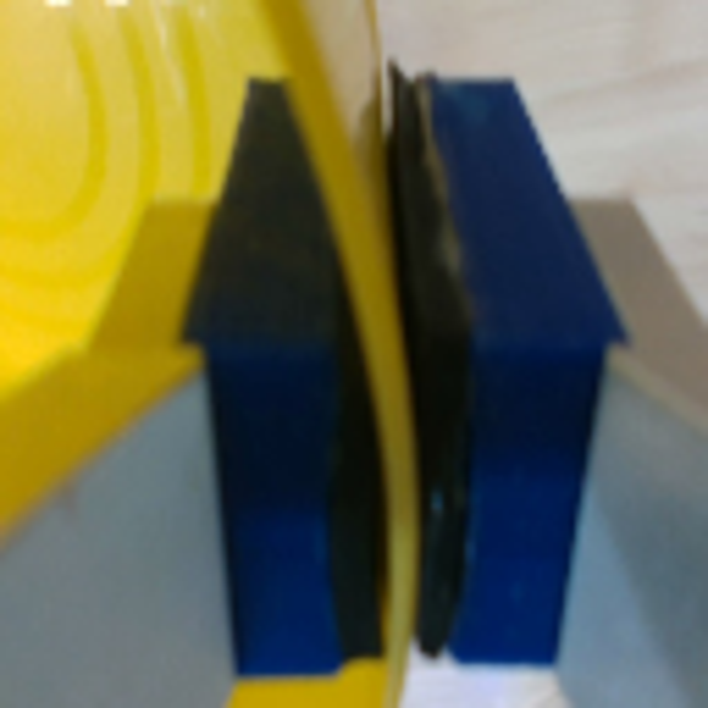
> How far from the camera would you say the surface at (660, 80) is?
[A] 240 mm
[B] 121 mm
[A] 240 mm
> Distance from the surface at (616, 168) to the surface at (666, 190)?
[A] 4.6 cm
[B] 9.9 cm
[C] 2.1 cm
[C] 2.1 cm
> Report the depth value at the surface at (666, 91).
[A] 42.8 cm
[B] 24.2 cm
[B] 24.2 cm
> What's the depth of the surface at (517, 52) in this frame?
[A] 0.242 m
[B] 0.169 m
[A] 0.242 m
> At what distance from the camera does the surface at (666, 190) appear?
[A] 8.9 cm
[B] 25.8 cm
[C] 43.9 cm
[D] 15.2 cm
[B] 25.8 cm
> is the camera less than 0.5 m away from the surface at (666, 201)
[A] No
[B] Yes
[B] Yes
